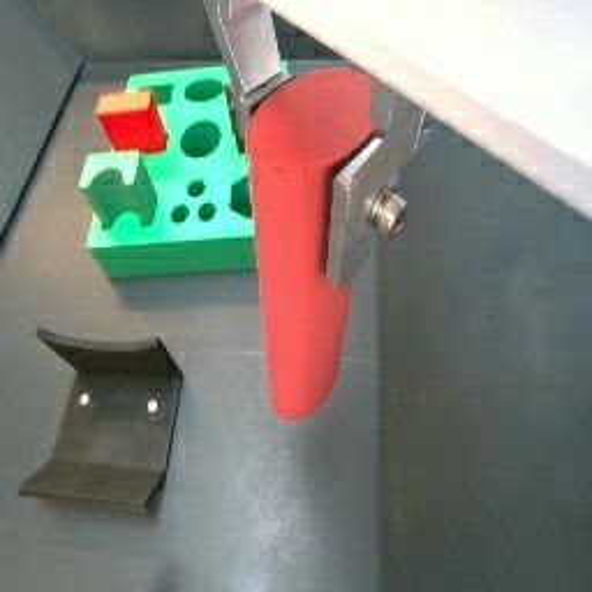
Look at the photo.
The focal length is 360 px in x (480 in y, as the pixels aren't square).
What depth would a depth sensor at the camera report for the point at column 394, row 544?
(a) 0.300 m
(b) 0.141 m
a

Tell me how far into the scene the point at column 176, row 526 sits, measured from the camera.
(a) 0.156 m
(b) 0.335 m
b

Between the point at column 419, row 405 and the point at column 176, row 526, what's the distance?
(a) 0.403 m
(b) 0.083 m
(c) 0.141 m
(d) 0.238 m
d

For this image, determine the depth of the point at column 285, row 533.
(a) 2.650 m
(b) 1.319 m
(c) 0.657 m
(d) 0.327 m
d

Which is farther away in this picture, the point at column 308, row 107 or the point at column 500, row 285?
(a) the point at column 308, row 107
(b) the point at column 500, row 285
b

For the log: distance between the point at column 308, row 107 and the point at column 500, row 285?
(a) 0.052 m
(b) 0.142 m
(c) 0.086 m
(d) 0.233 m
d

